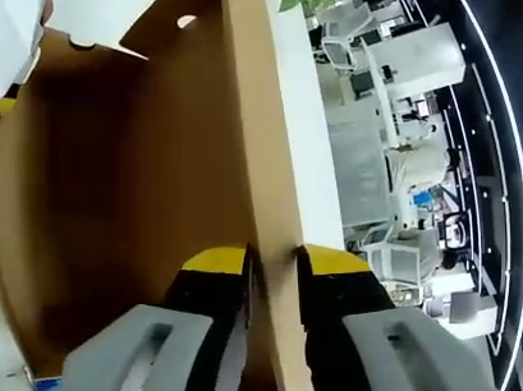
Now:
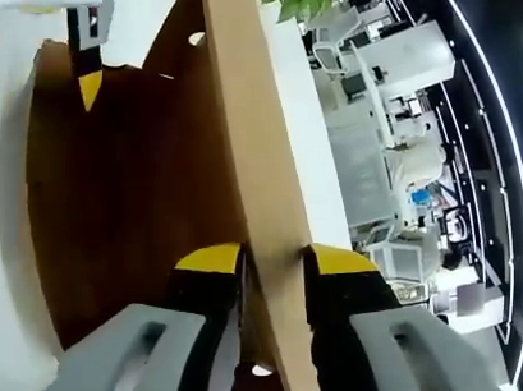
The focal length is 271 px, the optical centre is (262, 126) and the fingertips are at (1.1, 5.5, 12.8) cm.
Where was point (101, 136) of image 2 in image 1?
[78, 117]
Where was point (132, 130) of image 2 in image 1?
[108, 113]
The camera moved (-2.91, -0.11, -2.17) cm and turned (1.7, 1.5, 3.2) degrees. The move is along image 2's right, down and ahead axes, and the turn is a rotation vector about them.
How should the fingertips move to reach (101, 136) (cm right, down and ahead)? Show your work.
Same point in image 1: (78, 117)
Lens distortion: too large to triangulate
Depth by eye ~ 27.4 cm
Right of the camera ~ -18.6 cm
Down from the camera ~ 1.1 cm
From the fingertips = (right, down, depth) - fingertips = (-18.6, 1.1, 27.4) - (1.1, 5.5, 12.8) = (-19.7, -4.4, 14.6) cm
Is that point where the fingertips would close? no
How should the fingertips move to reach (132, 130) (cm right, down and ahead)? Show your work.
Same point in image 1: (108, 113)
Lens distortion: too large to triangulate
Depth by eye ~ 28.9 cm
Right of the camera ~ -15.1 cm
Down from the camera ~ 0.5 cm
From the fingertips = (right, down, depth) - fingertips = (-15.1, 0.5, 28.9) - (1.1, 5.5, 12.8) = (-16.2, -5.0, 16.1) cm
Is that point where the fingertips would close? no
